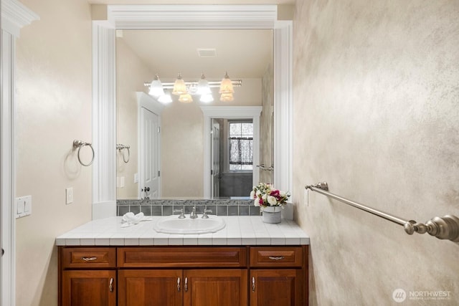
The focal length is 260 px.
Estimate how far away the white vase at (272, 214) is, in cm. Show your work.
Opposite edges: (262, 214), (281, 214)
Physical span ≈ 15.4 cm
Span in pixels = 281 - 262 = 19 px
Depth = focal length * physical span / span in pixels = 260 * 15.4 / 19 = 210.7 cm
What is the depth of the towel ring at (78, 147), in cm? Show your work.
Opposite edges: (76, 139), (87, 166)
Physical span ≈ 21.3 cm
Span in pixels = sqrt((87 - 76)^2 + (166 - 139)^2) = 29 px
Depth = focal length * physical span / span in pixels = 260 * 21.3 / 29 = 191.0 cm
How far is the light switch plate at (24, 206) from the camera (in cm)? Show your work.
Opposite edges: (23, 196), (23, 217)
Physical span ≈ 11.3 cm
Span in pixels = 217 - 196 = 21 px
Depth = focal length * physical span / span in pixels = 260 * 11.3 / 21 = 139.9 cm
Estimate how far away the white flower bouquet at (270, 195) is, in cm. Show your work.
Opposite edges: (250, 191), (287, 202)
Physical span ≈ 29.9 cm
Span in pixels = sqrt((287 - 250)^2 + (202 - 191)^2) = 39 px
Depth = focal length * physical span / span in pixels = 260 * 29.9 / 39 = 199.3 cm
